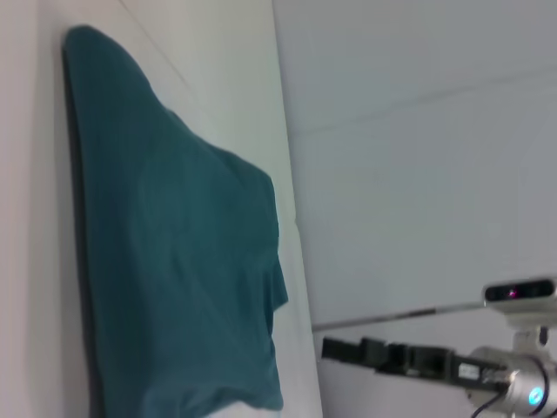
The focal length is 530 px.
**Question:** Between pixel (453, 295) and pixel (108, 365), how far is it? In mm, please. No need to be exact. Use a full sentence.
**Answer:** Taking depth into account, pixel (108, 365) and pixel (453, 295) are 642mm apart.

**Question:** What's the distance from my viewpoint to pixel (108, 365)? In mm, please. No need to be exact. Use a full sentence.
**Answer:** Pixel (108, 365) sits 285mm from the camera.

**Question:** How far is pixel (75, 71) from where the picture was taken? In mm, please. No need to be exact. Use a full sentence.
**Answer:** The distance between the camera and pixel (75, 71) comes out to 322mm.

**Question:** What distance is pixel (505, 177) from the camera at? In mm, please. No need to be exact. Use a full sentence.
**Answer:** Looking through the camera, pixel (505, 177) is about 848mm away.

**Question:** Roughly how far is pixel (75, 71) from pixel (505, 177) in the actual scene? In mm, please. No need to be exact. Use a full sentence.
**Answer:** A straight line from pixel (75, 71) to pixel (505, 177) would be 717mm long.

